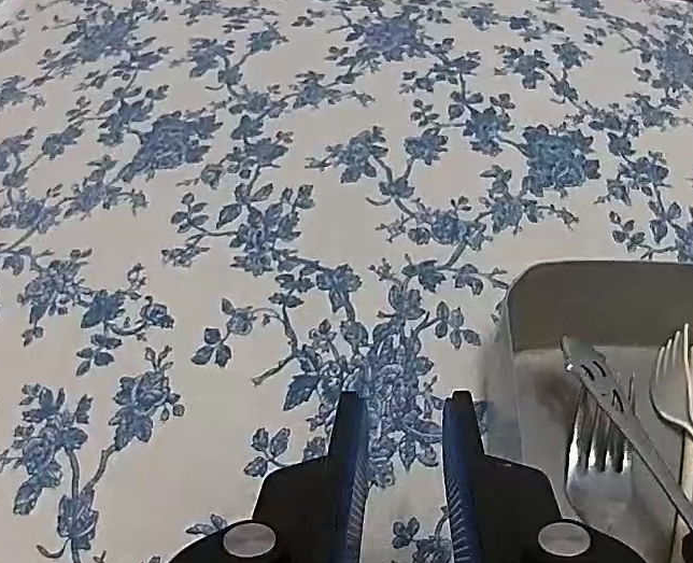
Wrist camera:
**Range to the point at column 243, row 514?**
0.23 m

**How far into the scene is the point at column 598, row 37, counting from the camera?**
0.48 m

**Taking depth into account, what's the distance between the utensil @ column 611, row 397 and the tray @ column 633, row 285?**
0.05 m

